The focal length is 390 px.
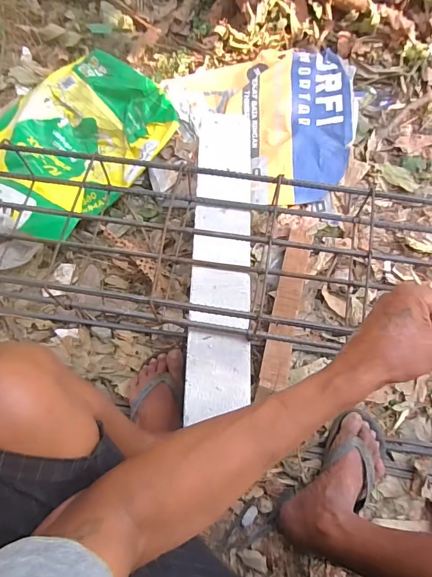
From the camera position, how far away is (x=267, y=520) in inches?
26.70

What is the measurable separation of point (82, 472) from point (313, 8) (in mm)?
1116

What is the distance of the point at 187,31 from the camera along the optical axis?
40.37 inches

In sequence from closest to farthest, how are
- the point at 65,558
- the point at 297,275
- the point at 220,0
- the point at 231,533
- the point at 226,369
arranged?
1. the point at 65,558
2. the point at 226,369
3. the point at 231,533
4. the point at 297,275
5. the point at 220,0

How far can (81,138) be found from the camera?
3.109 feet

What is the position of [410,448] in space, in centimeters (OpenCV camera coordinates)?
(35.8, 29.4, 70.2)

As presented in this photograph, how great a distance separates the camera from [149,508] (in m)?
0.299

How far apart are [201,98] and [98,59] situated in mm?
272

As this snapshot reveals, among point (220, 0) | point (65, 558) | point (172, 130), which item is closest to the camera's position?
point (65, 558)

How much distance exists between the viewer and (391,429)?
0.720 meters

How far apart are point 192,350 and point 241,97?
2.082 feet

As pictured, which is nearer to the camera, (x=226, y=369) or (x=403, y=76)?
(x=226, y=369)

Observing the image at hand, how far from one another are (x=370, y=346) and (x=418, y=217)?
64.7cm

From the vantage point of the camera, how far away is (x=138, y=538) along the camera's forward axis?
301 millimetres

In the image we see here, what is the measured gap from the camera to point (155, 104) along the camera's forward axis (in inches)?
35.67

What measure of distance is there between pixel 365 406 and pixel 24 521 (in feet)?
1.998

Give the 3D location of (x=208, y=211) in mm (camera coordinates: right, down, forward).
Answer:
(-13, -134, 687)

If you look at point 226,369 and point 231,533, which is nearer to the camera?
point 226,369

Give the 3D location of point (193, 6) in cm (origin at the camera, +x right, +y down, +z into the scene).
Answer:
(-5.8, -72.9, 102.8)

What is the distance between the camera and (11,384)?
30.0cm

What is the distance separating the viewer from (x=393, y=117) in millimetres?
923

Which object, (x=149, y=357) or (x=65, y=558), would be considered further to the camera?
(x=149, y=357)

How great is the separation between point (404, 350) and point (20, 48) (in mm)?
1123
